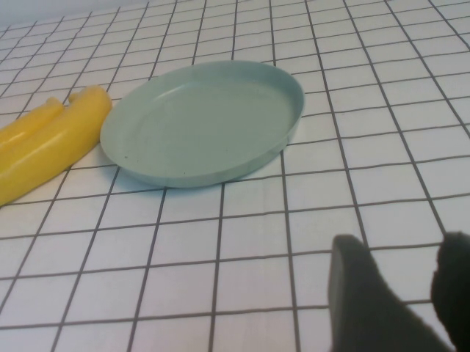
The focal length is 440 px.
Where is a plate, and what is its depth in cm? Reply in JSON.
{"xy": [204, 124], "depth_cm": 43.4}
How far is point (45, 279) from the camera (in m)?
0.32
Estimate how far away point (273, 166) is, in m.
0.37
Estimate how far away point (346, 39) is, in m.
0.53
